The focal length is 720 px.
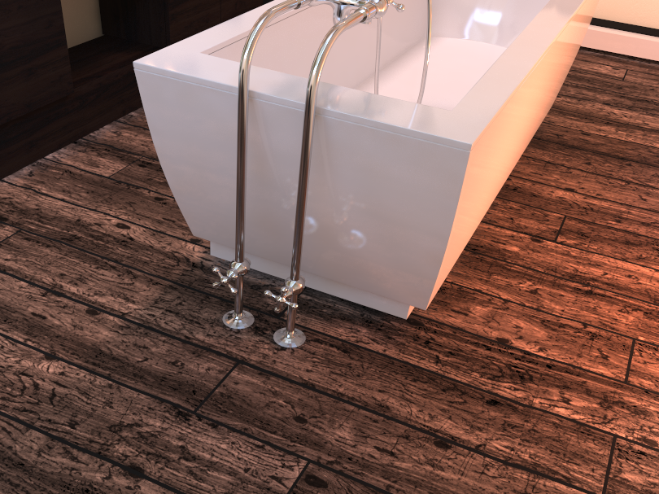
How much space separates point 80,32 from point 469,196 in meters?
2.20

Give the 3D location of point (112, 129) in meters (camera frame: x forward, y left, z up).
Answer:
(2.91, 0.88, 0.47)

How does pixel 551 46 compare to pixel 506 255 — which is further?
pixel 506 255

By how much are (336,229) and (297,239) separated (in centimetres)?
13

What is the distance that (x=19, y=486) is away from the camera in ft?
4.78

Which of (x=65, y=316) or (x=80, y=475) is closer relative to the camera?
(x=80, y=475)

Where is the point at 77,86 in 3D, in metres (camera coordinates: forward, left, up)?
(2.72, 0.95, 0.60)

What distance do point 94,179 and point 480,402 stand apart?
1.56 meters

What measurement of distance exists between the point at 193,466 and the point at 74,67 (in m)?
1.93

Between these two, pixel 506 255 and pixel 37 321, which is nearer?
pixel 37 321

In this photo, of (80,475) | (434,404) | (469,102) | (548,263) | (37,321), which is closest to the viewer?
(80,475)

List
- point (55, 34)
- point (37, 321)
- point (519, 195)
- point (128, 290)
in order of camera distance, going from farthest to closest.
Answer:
point (519, 195) > point (55, 34) > point (128, 290) > point (37, 321)

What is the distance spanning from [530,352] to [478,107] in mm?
728

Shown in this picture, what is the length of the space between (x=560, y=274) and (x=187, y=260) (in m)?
1.16

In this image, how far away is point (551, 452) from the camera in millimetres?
1669

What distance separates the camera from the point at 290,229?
187cm

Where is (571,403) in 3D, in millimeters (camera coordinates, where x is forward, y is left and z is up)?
(1810, -606, -392)

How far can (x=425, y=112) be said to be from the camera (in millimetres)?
1537

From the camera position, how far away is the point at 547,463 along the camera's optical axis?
1642mm

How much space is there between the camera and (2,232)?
222 cm

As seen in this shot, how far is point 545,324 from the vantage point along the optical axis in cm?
207

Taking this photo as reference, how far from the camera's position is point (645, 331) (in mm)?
2081

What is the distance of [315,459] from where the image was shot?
159 centimetres
